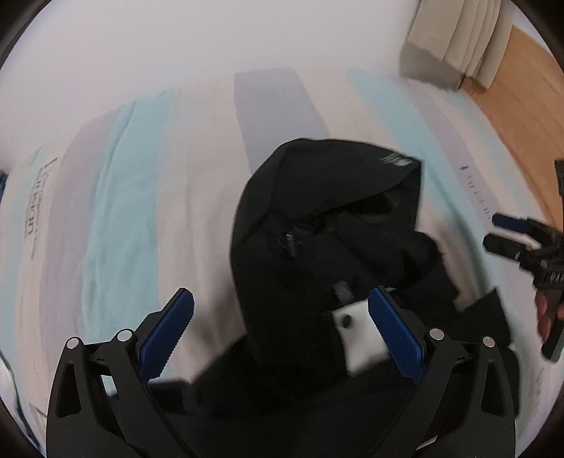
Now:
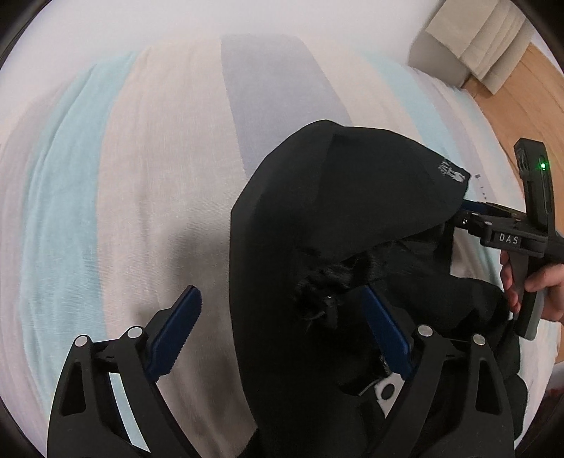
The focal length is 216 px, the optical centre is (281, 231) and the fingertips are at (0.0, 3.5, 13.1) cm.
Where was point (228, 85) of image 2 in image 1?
[239, 118]
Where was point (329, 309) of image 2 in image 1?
[290, 242]
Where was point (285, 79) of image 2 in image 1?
[282, 109]
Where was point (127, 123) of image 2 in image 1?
[173, 145]
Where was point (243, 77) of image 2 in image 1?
[251, 110]
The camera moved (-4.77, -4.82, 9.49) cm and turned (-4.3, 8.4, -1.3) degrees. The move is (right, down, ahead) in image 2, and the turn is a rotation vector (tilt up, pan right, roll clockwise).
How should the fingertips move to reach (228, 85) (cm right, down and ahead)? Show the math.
Match in image 1: (239, 118)
Lens distortion: too large to triangulate
Estimated depth ≈ 20.8 cm
Right of the camera ≈ -6.2 cm
Down from the camera ≈ -17.3 cm
Offset = (right, down, depth) − fingertips = (-6.2, -17.3, 20.8) − (0.0, 3.5, 13.1) = (-6.2, -20.8, 7.7) cm
Between the fingers? no
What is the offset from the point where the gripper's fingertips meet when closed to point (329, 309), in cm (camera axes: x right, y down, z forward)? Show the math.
Match in image 1: (290, 242)
Lens distortion: too large to triangulate
Estimated depth ≈ 11.6 cm
Right of the camera ≈ 2.8 cm
Down from the camera ≈ 4.5 cm
Offset = (right, down, depth) − fingertips = (2.8, 4.5, 11.6) − (0.0, 3.5, 13.1) = (2.8, 1.0, -1.5) cm
Between the fingers? maybe
